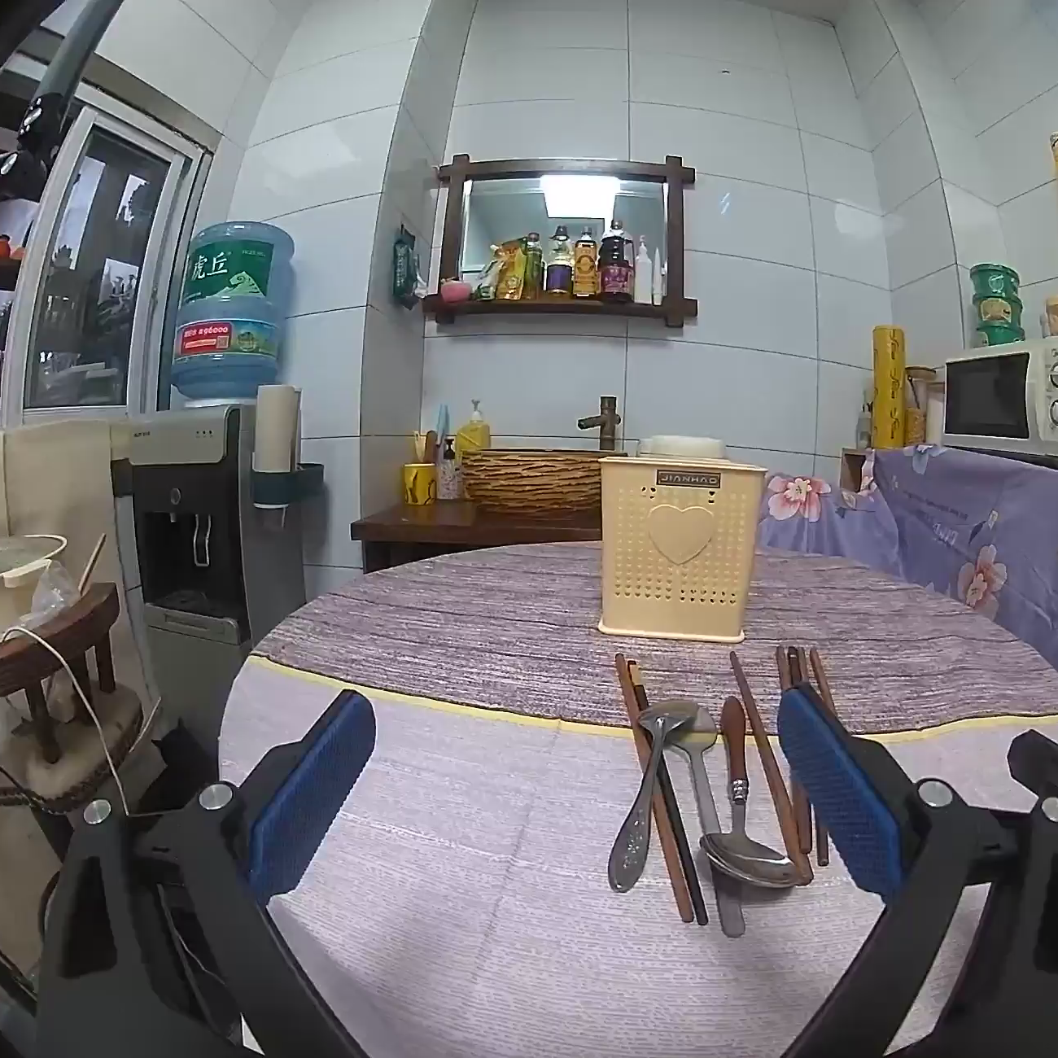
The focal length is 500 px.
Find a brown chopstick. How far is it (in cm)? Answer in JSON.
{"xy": [622, 666], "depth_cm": 36.5}
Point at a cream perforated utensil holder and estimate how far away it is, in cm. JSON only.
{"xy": [676, 519], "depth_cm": 40.7}
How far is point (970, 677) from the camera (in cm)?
31.4
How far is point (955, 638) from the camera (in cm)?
39.2
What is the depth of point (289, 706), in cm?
28.2
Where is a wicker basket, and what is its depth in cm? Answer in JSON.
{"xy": [549, 483], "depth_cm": 98.8}
